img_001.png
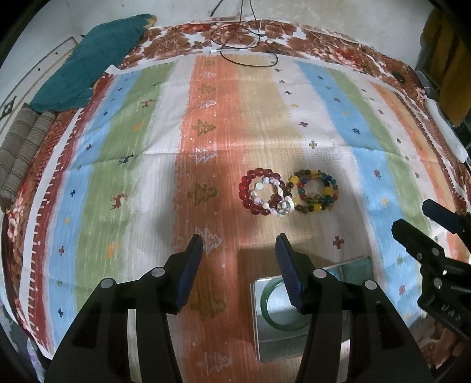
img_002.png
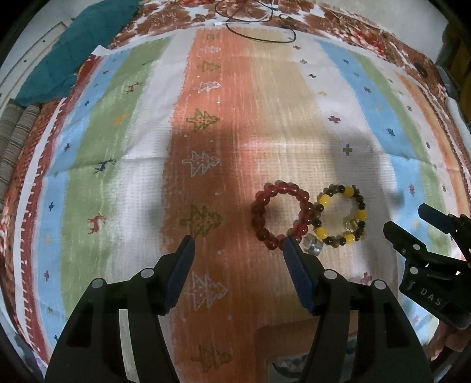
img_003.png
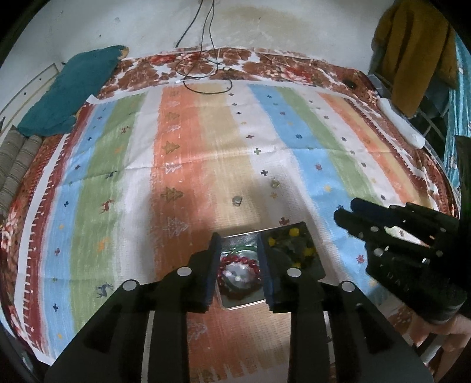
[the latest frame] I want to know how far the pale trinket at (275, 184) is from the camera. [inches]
about 14.2 inches
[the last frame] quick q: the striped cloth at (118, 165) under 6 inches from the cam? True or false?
false
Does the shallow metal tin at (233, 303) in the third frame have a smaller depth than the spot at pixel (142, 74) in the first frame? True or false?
true
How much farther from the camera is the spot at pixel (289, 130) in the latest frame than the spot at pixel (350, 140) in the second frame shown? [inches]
10.0 inches
